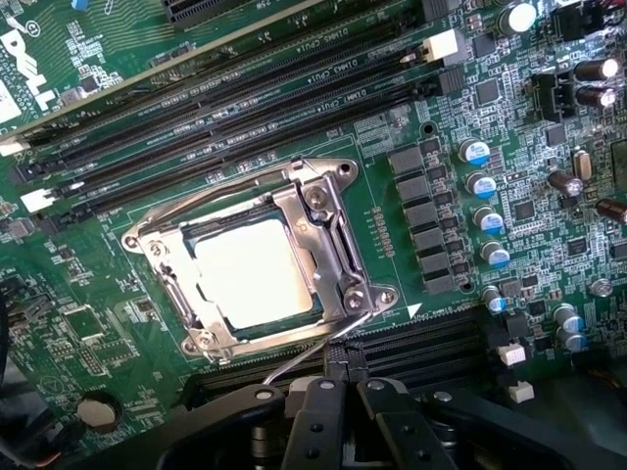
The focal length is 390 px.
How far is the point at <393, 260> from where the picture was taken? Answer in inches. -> That's 6.0 inches.
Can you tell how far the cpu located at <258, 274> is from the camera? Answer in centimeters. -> I'd estimate 15.2 centimeters.
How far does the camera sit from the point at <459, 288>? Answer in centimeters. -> Maybe 15.6 centimeters.
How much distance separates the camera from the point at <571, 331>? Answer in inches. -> Roughly 5.9 inches.
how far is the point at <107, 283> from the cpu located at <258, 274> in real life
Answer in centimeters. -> 7.2 centimeters
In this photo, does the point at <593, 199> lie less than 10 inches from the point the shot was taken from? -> yes
